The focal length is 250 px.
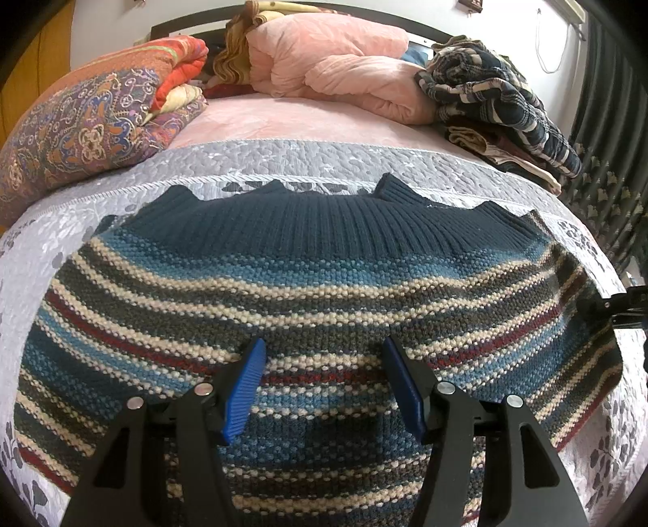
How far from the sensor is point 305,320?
12.8 centimetres

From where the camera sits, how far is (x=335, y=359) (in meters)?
0.12

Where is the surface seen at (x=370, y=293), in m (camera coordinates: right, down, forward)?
(0.027, 0.010, 0.141)

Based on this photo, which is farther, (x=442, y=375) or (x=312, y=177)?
(x=312, y=177)

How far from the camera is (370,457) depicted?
0.09 meters

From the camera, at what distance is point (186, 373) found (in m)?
0.10

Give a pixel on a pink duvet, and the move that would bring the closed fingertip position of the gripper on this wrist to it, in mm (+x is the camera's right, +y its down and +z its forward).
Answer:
(336, 69), offset (38, -625, 401)

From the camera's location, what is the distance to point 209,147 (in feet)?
1.12

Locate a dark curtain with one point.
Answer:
(608, 162)

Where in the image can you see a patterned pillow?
(81,130)

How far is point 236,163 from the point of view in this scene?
0.30 meters

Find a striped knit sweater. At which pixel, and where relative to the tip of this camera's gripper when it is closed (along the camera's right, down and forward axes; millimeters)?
[324, 284], offset (1, -30, 11)

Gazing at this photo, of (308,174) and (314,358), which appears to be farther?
(308,174)

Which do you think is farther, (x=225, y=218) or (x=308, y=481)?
(x=225, y=218)

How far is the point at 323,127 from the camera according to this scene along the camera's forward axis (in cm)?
46.0

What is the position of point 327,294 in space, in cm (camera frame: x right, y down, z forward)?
(0.2, 1.1, 13.8)

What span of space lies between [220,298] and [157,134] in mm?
419

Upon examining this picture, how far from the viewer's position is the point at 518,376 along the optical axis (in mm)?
109

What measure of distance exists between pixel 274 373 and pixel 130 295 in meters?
0.11

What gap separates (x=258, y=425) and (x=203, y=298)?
77mm

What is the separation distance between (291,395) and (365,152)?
0.38m

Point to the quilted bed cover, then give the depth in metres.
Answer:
(324, 162), 0.324 metres
